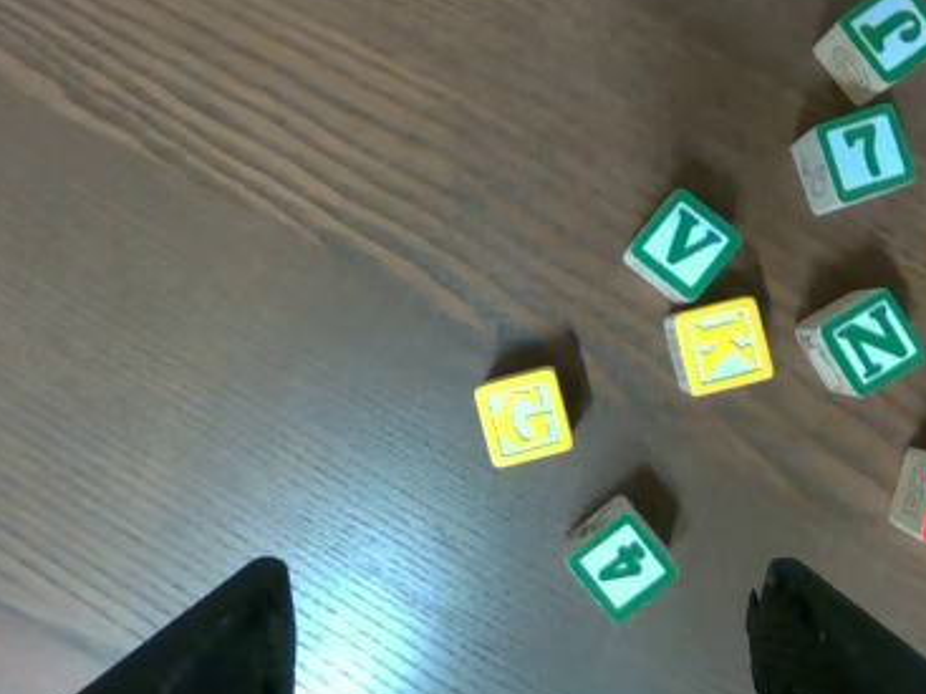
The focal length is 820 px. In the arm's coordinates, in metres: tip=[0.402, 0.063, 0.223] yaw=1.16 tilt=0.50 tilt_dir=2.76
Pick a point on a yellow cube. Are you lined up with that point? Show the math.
Yellow cube: pixel (518, 402)
Spot straight below the gripper: (521, 433)
Error right in the picture ≈ -0.001 m
Error up in the picture ≈ 0.012 m
Picture right, in the arm's axes = (cos(yaw), sin(yaw)) = (cos(1.16), sin(1.16)) = (0.399, 0.917)
Picture up, in the arm's axes = (-sin(yaw), cos(yaw)) = (-0.917, 0.399)
Move = error right * picture right + error up * picture up = -0.001 * (0.399, 0.917) + 0.012 * (-0.917, 0.399) = (-0.011, 0.004) m
Target = tip + move = (0.402, 0.063) + (-0.011, 0.004) = (0.391, 0.067) m
Length of the move = sqrt((-0.011)^2 + 0.004^2) = 0.012 m
Lined up (within 0.02 m)? 0.012 < 0.02, so yes
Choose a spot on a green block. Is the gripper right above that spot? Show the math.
Green block: pixel (687, 243)
Spot straight below the gripper: (521, 433)
Error right in the picture ≈ 0.060 m
Error up in the picture ≈ 0.069 m
Picture right, in the arm's axes = (cos(yaw), sin(yaw)) = (cos(1.16), sin(1.16)) = (0.399, 0.917)
Picture up, in the arm's axes = (-sin(yaw), cos(yaw)) = (-0.917, 0.399)
Move = error right * picture right + error up * picture up = 0.060 * (0.399, 0.917) + 0.069 * (-0.917, 0.399) = (-0.039, 0.083) m
Target = tip + move = (0.402, 0.063) + (-0.039, 0.083) = (0.363, 0.146) m
Length of the move = sqrt((-0.039)^2 + 0.083^2) = 0.092 m
Lined up (within 0.02 m)? 0.092 >= 0.02, so no
